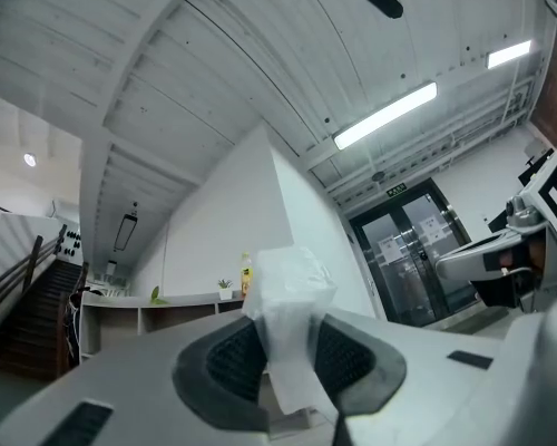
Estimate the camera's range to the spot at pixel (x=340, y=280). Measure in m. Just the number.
1.17
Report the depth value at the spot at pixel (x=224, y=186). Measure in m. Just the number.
1.52
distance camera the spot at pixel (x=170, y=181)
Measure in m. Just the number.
1.95
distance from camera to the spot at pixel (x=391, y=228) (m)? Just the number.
2.85
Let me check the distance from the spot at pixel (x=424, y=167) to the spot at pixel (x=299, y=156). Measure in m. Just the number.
2.38
